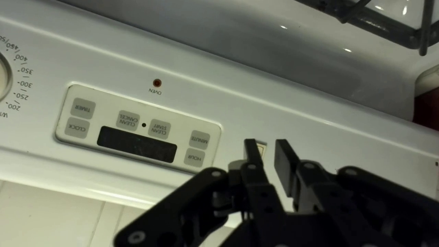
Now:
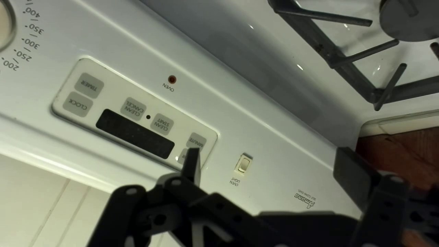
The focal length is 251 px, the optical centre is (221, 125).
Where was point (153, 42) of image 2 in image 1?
[130, 53]
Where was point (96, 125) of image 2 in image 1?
[98, 143]
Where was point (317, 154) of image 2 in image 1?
[350, 124]
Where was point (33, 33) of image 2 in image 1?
[25, 75]
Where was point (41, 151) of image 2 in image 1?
[55, 176]
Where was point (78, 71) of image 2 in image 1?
[70, 98]
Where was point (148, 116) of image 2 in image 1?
[143, 124]
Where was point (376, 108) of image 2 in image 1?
[421, 53]
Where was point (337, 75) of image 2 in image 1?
[358, 29]
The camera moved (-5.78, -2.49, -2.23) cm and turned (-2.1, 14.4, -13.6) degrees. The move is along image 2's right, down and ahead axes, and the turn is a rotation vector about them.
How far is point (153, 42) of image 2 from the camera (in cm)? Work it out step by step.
In image 1: (130, 53)
Lens distortion: small
Without the rotation = (130, 53) rotated by (2.1, -14.4, 13.6) degrees = (73, 3)
Disparity in x = 73 - 153 = -80 px
Pixels from centre = 73 - 221 = -148 px
Depth = (focal length × move right - pixels from centre × move ahead) / disparity = (251 × (-5.78) - (-148) × (-2.23)) / (-80) = (-1450.78 - 330.04) / (-80) = -1780.82 / (-80) = 22.3 cm
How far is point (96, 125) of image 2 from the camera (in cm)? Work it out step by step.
In image 1: (98, 143)
Lens distortion: small
Without the rotation = (98, 143) rotated by (2.1, -14.4, 13.6) degrees = (7, 93)
Disparity in x = 7 - 96 = -89 px
Pixels from centre = 7 - 221 = -214 px
Depth = (focal length × move right - pixels from centre × move ahead) / disparity = (251 × (-5.78) - (-214) × (-2.23)) / (-89) = (-1450.78 - 477.22) / (-89) = -1928 / (-89) = 21.7 cm
